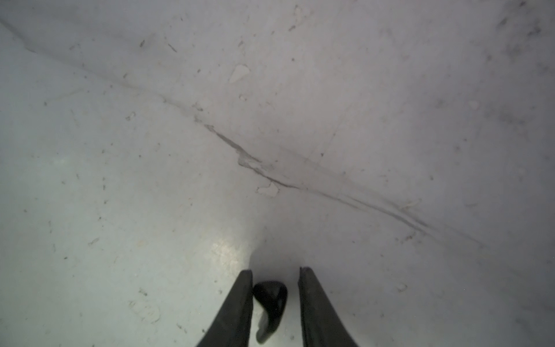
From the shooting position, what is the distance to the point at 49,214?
0.356ft

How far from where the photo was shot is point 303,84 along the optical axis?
0.299 feet

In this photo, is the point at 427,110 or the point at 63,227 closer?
the point at 427,110

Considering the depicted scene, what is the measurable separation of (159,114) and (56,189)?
72 millimetres

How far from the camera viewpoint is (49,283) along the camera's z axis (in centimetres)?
11.1

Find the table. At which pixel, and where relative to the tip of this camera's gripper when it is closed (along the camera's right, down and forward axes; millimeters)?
(270, 120), offset (-1, -72, -1)

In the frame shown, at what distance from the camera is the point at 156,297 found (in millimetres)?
105

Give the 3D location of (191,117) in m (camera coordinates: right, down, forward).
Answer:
(-0.041, -0.024, 0.097)

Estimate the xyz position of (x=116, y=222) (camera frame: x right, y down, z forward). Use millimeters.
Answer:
(-85, 28, 105)

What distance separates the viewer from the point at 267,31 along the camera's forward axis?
0.300 feet

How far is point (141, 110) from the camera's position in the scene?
99 mm

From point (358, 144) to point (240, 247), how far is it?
7.5cm

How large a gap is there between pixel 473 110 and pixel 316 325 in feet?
0.342

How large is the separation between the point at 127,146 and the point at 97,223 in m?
0.043

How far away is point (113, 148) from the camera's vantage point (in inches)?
4.02

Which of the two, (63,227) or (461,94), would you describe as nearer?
(461,94)

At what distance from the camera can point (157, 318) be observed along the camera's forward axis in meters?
0.106
